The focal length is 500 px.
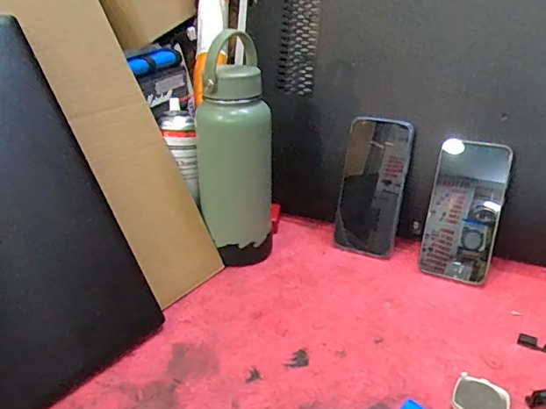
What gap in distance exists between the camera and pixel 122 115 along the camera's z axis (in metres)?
0.554

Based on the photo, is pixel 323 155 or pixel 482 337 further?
pixel 323 155

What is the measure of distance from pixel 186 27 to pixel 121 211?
324mm

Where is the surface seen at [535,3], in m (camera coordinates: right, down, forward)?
(0.280, -0.214, 0.536)

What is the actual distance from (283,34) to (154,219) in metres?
0.304

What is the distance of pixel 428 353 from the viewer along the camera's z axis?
468mm

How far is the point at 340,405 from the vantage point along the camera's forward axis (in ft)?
1.324

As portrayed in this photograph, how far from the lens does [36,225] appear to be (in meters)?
0.462

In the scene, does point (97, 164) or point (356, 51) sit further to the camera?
point (356, 51)

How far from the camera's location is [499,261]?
2.007 ft

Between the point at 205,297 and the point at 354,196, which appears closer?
the point at 205,297

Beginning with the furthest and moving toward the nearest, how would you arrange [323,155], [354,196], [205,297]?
[323,155]
[354,196]
[205,297]

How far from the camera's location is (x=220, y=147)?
58.0cm

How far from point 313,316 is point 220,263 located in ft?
0.460

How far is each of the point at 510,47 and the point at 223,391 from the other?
47.2 centimetres

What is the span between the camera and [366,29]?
634mm

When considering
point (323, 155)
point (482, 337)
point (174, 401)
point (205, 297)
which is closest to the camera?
point (174, 401)

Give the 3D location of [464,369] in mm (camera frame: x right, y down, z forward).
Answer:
(172, 147, 451)

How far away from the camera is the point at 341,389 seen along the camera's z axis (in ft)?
1.378

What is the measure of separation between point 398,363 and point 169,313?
23.7 cm

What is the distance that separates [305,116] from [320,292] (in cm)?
25.2

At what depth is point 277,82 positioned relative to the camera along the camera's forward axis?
26.95 inches

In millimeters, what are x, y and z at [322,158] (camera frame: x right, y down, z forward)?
(69, -64, 703)
